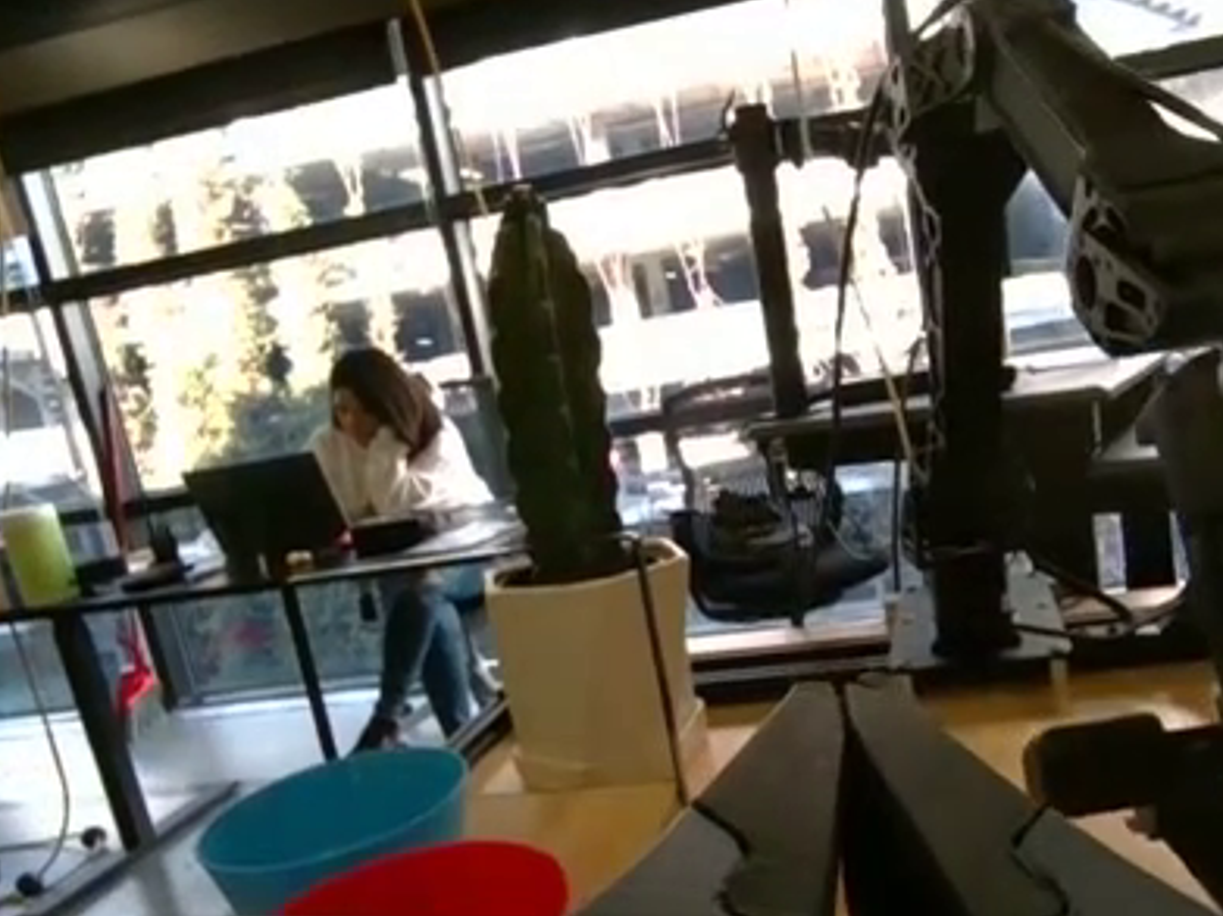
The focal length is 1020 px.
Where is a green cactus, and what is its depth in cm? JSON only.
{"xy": [552, 401], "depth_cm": 61.2}
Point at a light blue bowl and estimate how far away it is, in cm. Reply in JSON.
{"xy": [364, 808], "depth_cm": 49.7}
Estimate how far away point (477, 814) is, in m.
0.623
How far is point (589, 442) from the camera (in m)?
0.638
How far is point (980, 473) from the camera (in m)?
0.680
